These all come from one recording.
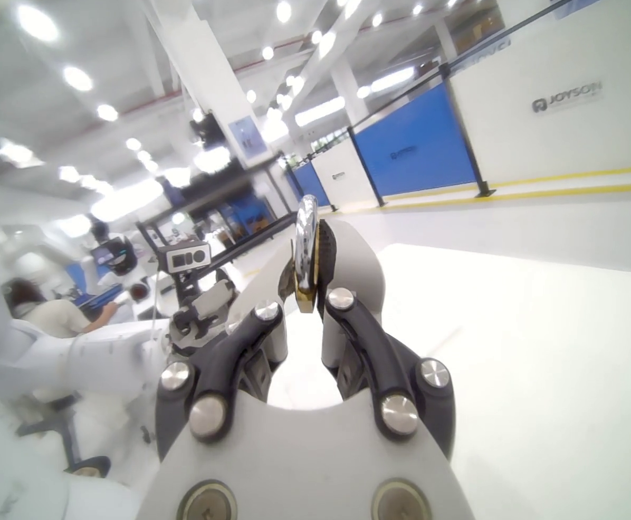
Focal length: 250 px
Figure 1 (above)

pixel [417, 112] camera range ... 2.18 meters.
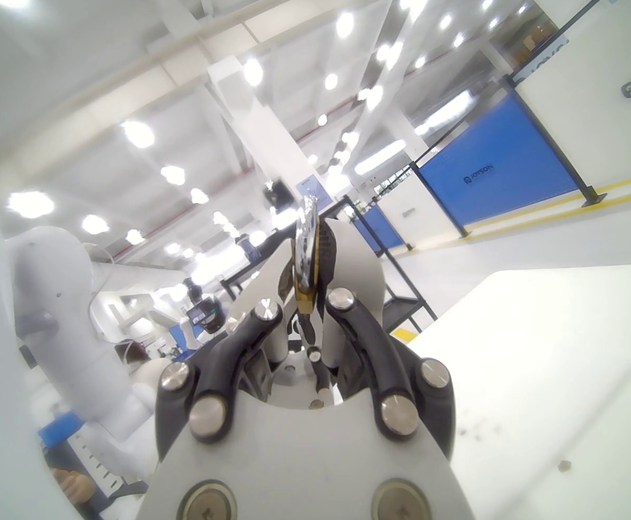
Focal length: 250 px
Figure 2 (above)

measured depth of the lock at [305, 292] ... 0.12 meters.
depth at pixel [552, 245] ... 1.66 meters.
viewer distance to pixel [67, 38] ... 2.53 meters.
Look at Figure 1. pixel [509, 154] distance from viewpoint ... 1.83 meters.
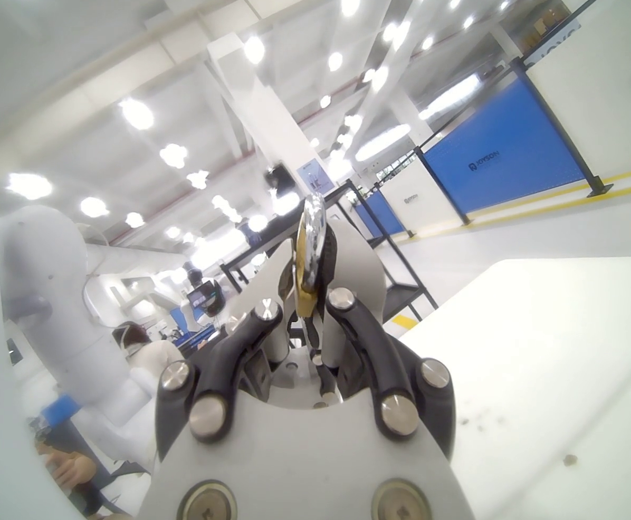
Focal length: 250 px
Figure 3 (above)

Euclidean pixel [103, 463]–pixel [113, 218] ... 4.98 meters.
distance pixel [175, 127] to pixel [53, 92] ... 1.78 meters.
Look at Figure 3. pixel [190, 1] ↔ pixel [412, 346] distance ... 4.73 meters.
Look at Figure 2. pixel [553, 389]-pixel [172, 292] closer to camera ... Pixel [553, 389].
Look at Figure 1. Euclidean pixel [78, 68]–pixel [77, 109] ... 0.98 meters.
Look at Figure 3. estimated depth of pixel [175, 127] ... 4.45 meters.
